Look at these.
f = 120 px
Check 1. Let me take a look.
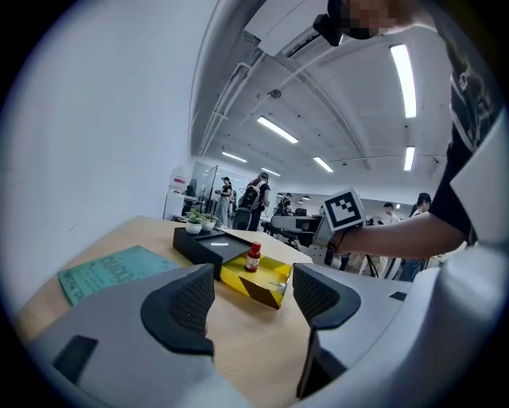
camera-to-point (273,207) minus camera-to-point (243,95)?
About 2.99 m further away.
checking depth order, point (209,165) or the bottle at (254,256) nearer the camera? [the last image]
Should be the bottle at (254,256).
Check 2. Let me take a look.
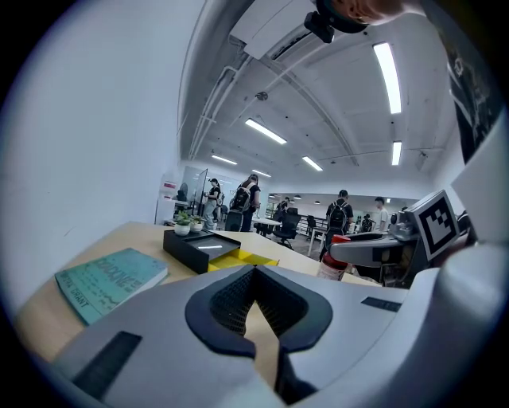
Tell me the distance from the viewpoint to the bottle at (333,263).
0.16 m, roughly.
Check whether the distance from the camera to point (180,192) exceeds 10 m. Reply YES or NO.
NO
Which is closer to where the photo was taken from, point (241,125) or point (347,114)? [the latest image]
That's point (347,114).
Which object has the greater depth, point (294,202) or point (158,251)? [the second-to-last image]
I think point (294,202).
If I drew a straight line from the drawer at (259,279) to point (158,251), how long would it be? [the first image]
My estimate is 0.37 m.
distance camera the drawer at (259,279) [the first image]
That's 0.36 m.
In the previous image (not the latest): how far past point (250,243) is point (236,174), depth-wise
My estimate is 5.19 m.
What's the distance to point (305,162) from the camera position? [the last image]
I'd say 5.36 m.
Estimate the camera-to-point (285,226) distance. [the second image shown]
Somewhere near 3.23 m.
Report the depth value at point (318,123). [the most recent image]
The depth is 2.86 m.
